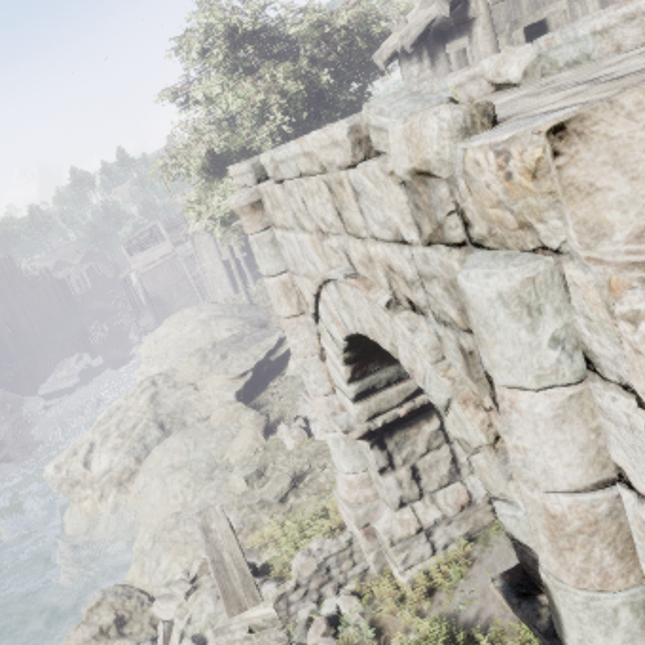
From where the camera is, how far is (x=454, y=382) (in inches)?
178

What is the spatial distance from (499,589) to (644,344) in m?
3.18

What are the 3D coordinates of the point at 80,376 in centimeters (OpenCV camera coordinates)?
(-2288, 510, 5470)

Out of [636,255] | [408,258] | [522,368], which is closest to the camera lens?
[636,255]

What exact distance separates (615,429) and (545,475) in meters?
0.45

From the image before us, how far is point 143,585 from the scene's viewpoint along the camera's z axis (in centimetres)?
1295

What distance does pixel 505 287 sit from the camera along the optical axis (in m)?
3.00

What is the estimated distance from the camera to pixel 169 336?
34992 mm

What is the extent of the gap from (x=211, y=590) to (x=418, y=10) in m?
15.5

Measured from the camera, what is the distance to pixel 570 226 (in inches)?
110

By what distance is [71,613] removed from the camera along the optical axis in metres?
17.4

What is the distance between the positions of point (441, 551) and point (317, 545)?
2.71m

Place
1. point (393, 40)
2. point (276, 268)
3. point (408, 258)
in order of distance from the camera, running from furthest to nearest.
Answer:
point (393, 40) → point (276, 268) → point (408, 258)

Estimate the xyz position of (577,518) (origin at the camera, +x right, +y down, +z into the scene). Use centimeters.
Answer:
(133, 105, 335)

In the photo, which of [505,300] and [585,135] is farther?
[505,300]

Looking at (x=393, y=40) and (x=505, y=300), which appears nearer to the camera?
(x=505, y=300)

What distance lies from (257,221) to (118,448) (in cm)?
1457

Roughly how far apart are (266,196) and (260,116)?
50.7ft

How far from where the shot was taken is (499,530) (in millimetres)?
8712

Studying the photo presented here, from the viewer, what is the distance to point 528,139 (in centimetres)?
278

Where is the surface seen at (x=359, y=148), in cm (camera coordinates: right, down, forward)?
(25, -129, 462)

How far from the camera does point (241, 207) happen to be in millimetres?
8078

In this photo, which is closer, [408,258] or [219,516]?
[219,516]
